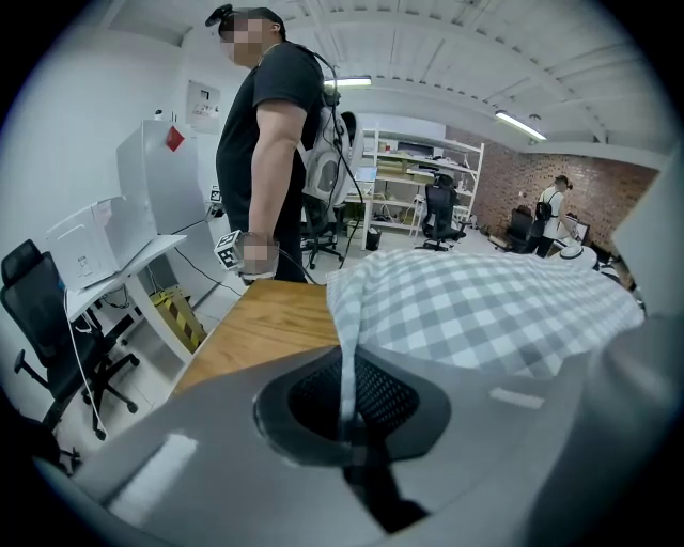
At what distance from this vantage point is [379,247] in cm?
245.3

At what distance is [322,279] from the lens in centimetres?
167.0
